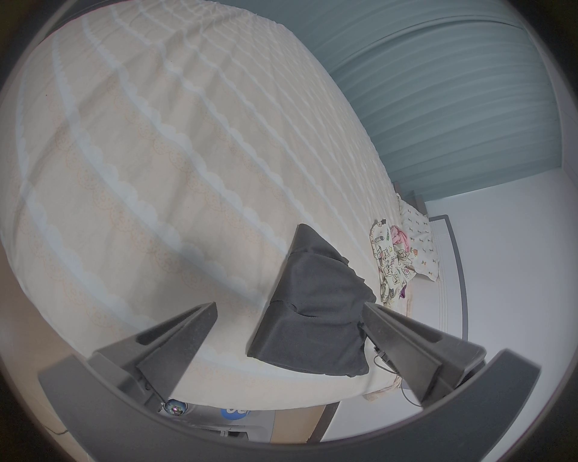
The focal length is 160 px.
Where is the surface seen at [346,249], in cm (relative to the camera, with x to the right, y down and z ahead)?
(13.2, 4.2, 34.3)

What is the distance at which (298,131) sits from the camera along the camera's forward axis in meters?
0.30

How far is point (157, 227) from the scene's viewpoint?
4.49 inches

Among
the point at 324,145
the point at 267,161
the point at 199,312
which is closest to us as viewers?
the point at 199,312

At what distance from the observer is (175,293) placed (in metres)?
0.12

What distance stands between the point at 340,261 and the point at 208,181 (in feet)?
0.74

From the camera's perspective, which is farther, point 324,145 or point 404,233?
point 404,233

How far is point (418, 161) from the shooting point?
118.4 centimetres

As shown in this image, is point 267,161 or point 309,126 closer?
point 267,161

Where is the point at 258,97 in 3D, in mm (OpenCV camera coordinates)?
(-55, -249, 233)

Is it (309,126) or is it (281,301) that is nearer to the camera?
(281,301)

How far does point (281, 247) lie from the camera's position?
21.2cm

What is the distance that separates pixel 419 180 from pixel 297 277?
1.90 m

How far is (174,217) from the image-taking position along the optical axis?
0.413 ft

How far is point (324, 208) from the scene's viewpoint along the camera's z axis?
309 millimetres

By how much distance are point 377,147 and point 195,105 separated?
5.369ft

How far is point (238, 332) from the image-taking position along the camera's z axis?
0.15m

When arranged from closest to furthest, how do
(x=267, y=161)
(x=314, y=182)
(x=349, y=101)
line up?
(x=267, y=161) < (x=314, y=182) < (x=349, y=101)

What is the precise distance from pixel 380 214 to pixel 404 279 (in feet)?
0.98

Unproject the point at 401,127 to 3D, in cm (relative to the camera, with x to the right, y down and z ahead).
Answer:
(100.3, -92.6, 103.3)

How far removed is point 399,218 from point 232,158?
1314 mm

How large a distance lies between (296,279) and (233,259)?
0.08 meters

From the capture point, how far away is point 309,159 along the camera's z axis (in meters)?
0.30
